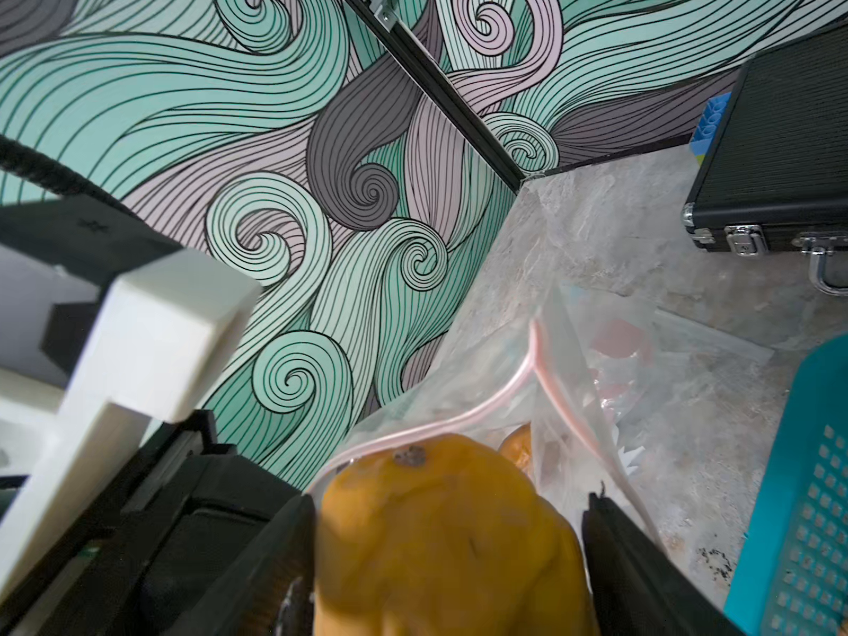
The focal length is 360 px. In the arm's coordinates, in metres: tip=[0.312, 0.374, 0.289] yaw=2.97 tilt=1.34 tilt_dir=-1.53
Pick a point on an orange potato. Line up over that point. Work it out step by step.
Orange potato: at (445, 539)
Spot straight below the gripper: (454, 519)
Error right in the picture ≈ 0.013 m (measured parallel to the ground, though from here the point appears left of the landing spot)
Error up in the picture ≈ -0.010 m
Picture right, in the arm's axes = (cos(yaw), sin(yaw)) = (cos(2.97), sin(2.97)) = (-0.985, 0.171)
Picture up, in the arm's axes = (-sin(yaw), cos(yaw)) = (-0.171, -0.985)
Move = error right × picture right + error up × picture up = 0.013 × (-0.985, 0.171) + (-0.010) × (-0.171, -0.985) = (-0.011, 0.012) m
Goal = tip + move = (0.312, 0.374) + (-0.011, 0.012) = (0.301, 0.386) m
Length of the move = √((-0.011)² + 0.012²) = 0.016 m
Lined up before moving (within 0.02 m)? 0.016 < 0.02, so yes
